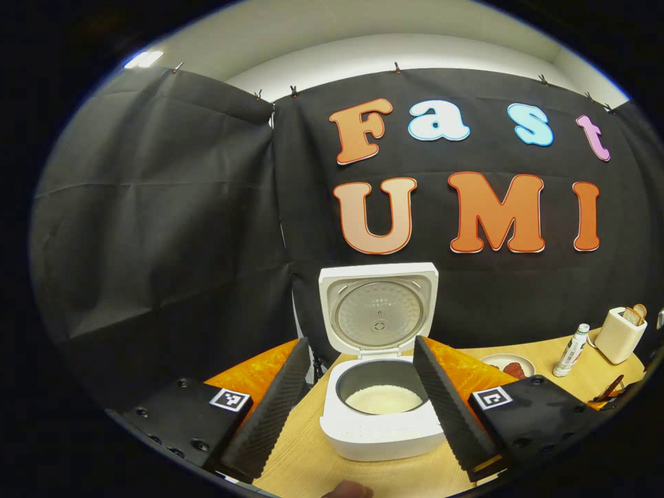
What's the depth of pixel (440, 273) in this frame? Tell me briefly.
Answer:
I'd say 28.1 in.
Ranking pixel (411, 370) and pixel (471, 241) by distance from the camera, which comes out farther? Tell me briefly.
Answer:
Pixel (471, 241) lies farther out.
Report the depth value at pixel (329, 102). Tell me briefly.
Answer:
It's about 34.6 in away.
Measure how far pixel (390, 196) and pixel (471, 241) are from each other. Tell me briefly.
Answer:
Best guess: 13.6 in.
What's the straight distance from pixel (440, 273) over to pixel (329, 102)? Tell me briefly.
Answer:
I get 40.7 in.
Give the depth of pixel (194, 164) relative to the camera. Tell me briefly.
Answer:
The camera is 25.3 in from pixel (194, 164).
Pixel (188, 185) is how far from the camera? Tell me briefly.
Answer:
Depth: 24.4 in.
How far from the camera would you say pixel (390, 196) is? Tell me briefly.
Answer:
The camera is 30.5 in from pixel (390, 196).
